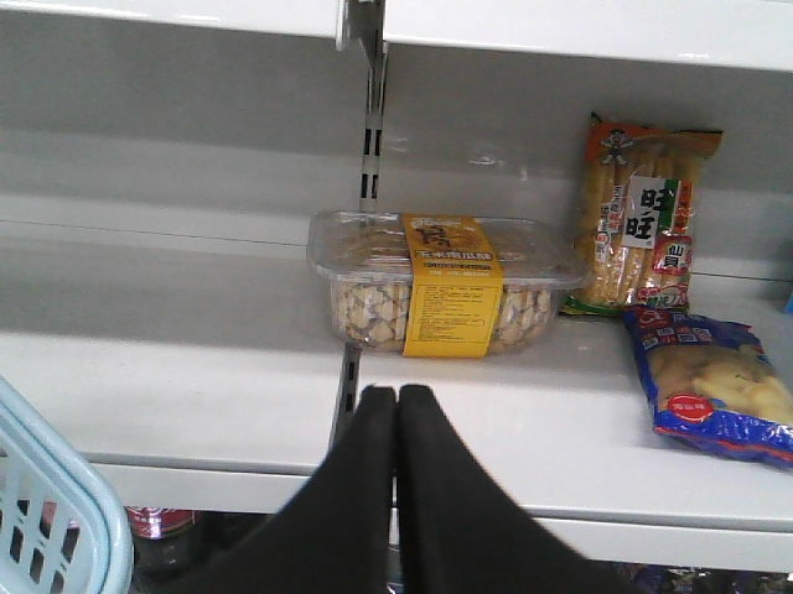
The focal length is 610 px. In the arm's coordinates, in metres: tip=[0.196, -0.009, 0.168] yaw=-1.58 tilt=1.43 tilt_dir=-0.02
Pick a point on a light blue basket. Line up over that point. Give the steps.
Light blue basket: at (53, 491)
Spot straight below the gripper: below the picture
Offset right in the picture ≈ -0.141 m
Offset up in the picture ≈ 0.106 m
Picture right, in the arm's axes = (cos(yaw), sin(yaw)) = (cos(-1.58), sin(-1.58)) = (-0.009, -1.000)
Picture up, in the arm's axes = (-sin(yaw), cos(yaw)) = (1.000, -0.009)
Move = offset right * picture right + offset up * picture up = -0.141 * (-0.009, -1.000) + 0.106 * (1.000, -0.009) = (0.107, 0.140) m
Target = tip + move = (0.196, -0.009) + (0.107, 0.140) = (0.303, 0.131) m
Distance to move = sqrt(0.107^2 + 0.140^2) = 0.176 m
Lined up already (within 0.02 m)? 0.176 >= 0.02, so no
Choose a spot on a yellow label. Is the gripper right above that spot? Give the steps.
Yellow label: at (459, 277)
Spot straight below the gripper: below the picture
Offset right in the picture ≈ 0.068 m
Offset up in the picture ≈ 0.337 m
Picture right, in the arm's axes = (cos(yaw), sin(yaw)) = (cos(-1.58), sin(-1.58)) = (-0.009, -1.000)
Picture up, in the arm's axes = (-sin(yaw), cos(yaw)) = (1.000, -0.009)
Move = offset right * picture right + offset up * picture up = 0.068 * (-0.009, -1.000) + 0.337 * (1.000, -0.009) = (0.336, -0.071) m
Target = tip + move = (0.196, -0.009) + (0.336, -0.071) = (0.532, -0.080) m
Distance to move = sqrt(0.336^2 + (-0.071)^2) = 0.343 m
Lined up (within 0.02 m)? 0.343 >= 0.02, so no
